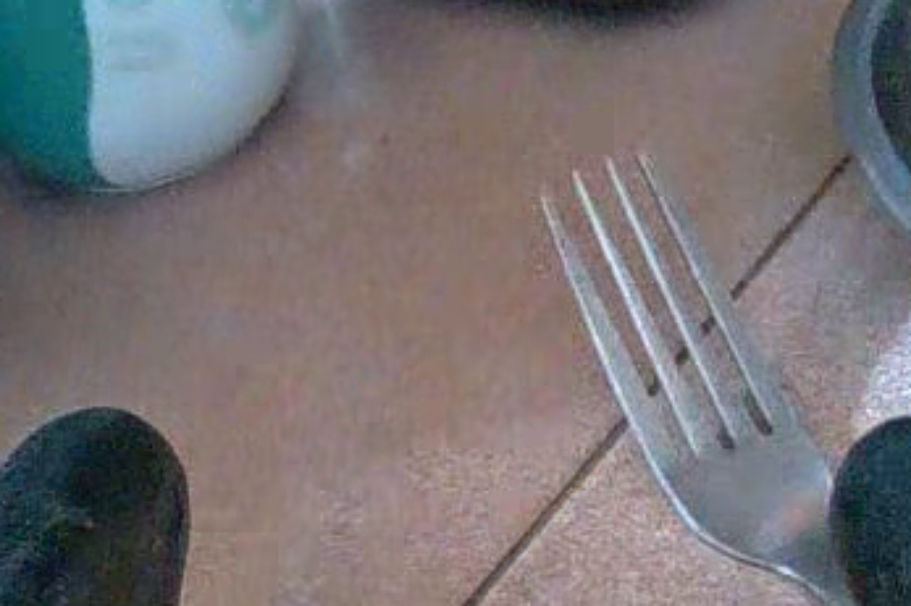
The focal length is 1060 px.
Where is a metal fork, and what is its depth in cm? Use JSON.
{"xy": [741, 470], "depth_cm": 15.3}
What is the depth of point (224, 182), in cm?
22.2
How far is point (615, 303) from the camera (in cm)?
17.9
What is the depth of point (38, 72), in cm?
19.6
